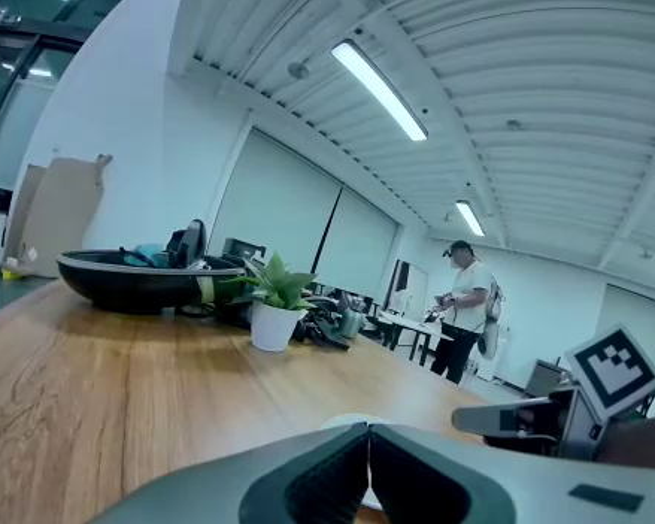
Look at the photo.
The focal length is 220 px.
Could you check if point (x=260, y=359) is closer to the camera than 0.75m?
Yes

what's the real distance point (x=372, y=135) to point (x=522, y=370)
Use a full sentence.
Measured in 3D, the distance from point (x=372, y=135) to point (x=522, y=370) is 4.49m.

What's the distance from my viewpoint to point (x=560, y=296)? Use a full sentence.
The camera sees point (x=560, y=296) at a depth of 2.68m.

